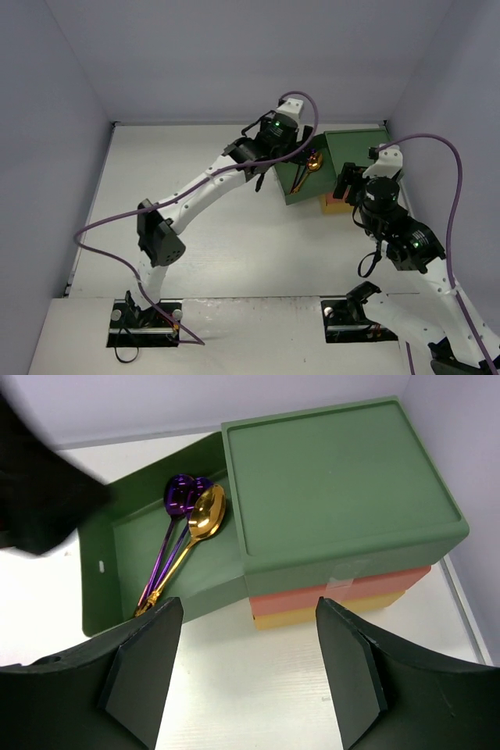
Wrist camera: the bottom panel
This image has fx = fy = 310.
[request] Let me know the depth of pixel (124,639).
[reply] 9.1 centimeters from the camera.
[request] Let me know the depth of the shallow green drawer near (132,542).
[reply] 39.0 centimeters from the camera.
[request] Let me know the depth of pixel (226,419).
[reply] 66.2 centimeters from the camera.
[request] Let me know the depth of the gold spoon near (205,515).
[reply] 35.8 centimeters from the camera.
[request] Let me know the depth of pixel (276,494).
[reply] 29.5 centimeters from the camera.
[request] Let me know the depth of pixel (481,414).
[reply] 43.8 centimeters from the camera.
